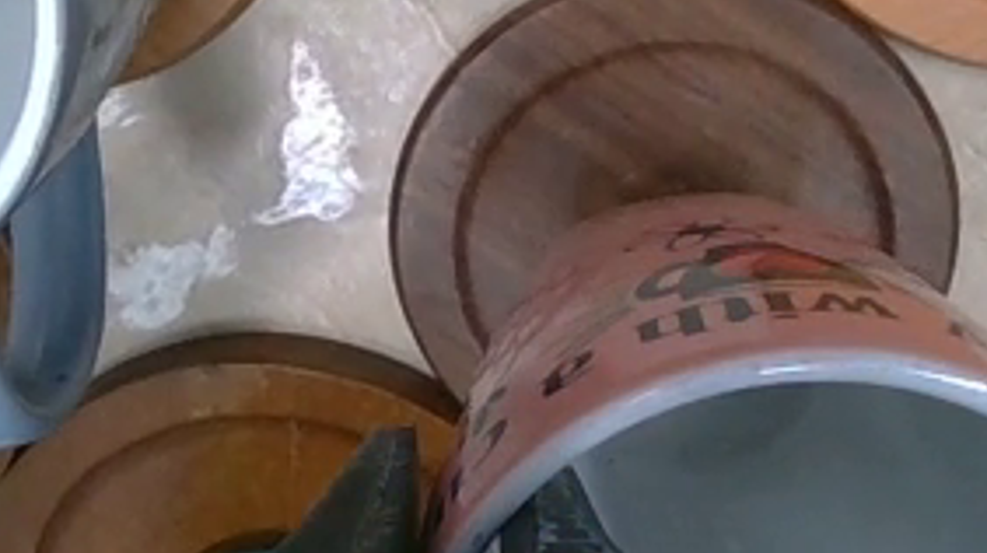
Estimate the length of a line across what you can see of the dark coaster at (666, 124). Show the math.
Physical size ≈ 8.4 cm
Edge pixels: (389, 212), (922, 93)
Size in pixels = √((922 − 389)² + (212 − 93)²) = 546 px
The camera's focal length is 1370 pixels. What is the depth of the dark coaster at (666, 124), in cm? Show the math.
Depth = focal length × physical size ÷ size in pixels = 1370 × 8.4 ÷ 546 = 21.1 cm
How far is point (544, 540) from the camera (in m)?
0.108
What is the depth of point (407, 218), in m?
0.217
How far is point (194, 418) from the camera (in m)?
0.228
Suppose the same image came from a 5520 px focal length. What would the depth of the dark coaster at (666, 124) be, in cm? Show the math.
Depth = focal length × physical size ÷ size in pixels = 5520 × 8.4 ÷ 546 = 84.9 cm
